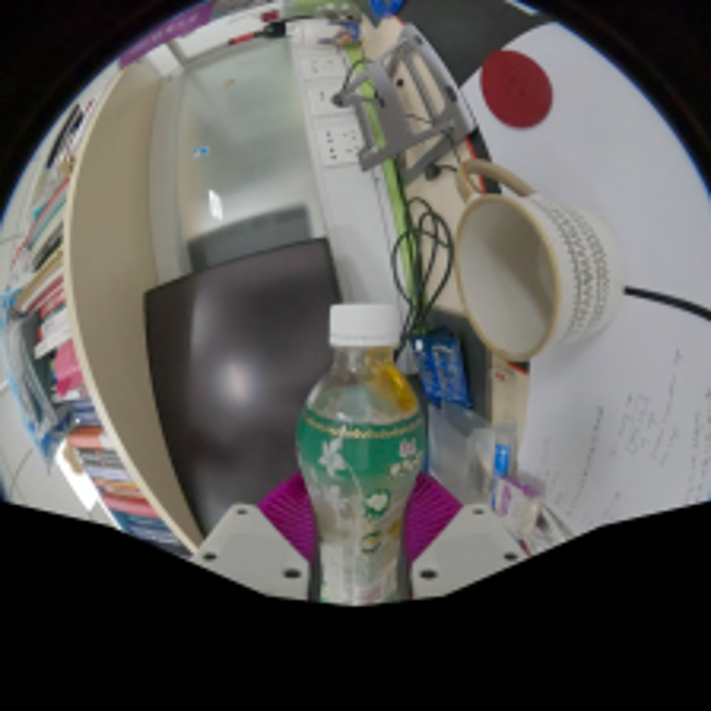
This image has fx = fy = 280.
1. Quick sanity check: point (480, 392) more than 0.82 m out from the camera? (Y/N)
N
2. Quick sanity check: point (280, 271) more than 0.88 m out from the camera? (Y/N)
N
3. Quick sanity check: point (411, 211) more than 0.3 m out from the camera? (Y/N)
Y
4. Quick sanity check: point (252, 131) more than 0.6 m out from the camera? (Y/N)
N
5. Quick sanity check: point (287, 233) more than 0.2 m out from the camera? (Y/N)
Y
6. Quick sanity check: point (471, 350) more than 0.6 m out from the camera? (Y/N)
N
